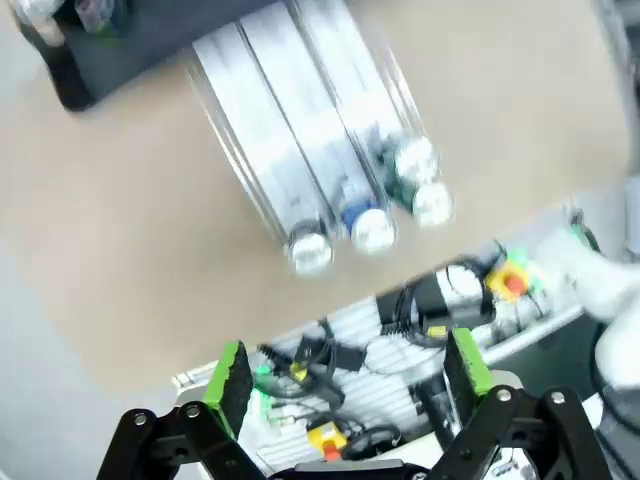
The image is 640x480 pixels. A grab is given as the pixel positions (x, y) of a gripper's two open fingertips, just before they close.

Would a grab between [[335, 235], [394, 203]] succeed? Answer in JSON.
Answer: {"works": true}

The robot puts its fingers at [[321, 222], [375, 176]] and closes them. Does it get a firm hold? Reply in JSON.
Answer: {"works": false, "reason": "slips"}

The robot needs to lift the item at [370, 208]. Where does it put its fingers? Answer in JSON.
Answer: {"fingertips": [[342, 241], [392, 206]]}

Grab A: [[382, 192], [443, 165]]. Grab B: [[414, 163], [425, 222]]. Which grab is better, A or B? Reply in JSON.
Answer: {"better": "A", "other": "finger_hits_object"}

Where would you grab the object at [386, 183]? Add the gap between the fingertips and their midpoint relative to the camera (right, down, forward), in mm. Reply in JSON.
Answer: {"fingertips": [[392, 205], [446, 182]], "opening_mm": 71, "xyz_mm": [116, -59, 405]}

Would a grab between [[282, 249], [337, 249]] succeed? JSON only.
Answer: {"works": true}

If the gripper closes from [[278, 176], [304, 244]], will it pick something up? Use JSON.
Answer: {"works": false, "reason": "finger_hits_object"}

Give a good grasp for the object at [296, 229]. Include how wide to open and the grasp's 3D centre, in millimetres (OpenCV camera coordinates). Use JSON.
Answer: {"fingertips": [[281, 248], [338, 240]], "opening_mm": 69, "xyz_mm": [-12, 1, 433]}

